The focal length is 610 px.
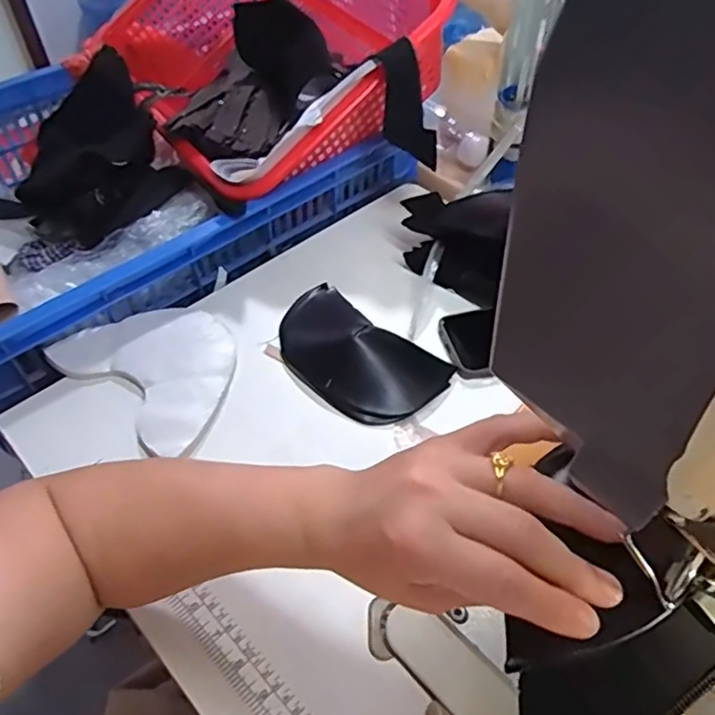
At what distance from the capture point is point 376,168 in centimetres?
73.0

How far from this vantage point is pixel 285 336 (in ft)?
1.881

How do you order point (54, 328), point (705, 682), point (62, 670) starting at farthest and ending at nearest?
point (62, 670) → point (54, 328) → point (705, 682)

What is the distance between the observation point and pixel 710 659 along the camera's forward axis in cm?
23.1

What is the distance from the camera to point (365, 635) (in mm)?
413

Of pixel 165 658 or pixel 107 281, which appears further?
pixel 107 281

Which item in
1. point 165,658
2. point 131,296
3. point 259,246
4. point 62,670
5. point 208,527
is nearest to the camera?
point 208,527

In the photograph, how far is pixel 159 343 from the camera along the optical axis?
1.839ft

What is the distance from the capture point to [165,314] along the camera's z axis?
0.586 metres

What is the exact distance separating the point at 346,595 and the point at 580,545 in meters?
0.221

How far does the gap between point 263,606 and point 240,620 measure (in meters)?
0.017

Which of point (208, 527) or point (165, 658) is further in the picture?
point (165, 658)

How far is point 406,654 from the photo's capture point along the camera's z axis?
40.9cm

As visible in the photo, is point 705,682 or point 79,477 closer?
point 705,682

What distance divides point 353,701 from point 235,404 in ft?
0.824

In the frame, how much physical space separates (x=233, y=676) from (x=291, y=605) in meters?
0.057

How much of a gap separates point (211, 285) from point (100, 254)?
11.5 centimetres

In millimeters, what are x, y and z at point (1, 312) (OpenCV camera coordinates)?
(-307, -39, 524)

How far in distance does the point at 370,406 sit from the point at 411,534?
283mm

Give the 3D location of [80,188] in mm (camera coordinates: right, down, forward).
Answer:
(-287, -175, 631)

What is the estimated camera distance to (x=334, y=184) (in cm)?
68.0

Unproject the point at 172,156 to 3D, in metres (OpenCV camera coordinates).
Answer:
(-0.223, -0.242, 0.730)

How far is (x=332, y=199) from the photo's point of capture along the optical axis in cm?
70.9
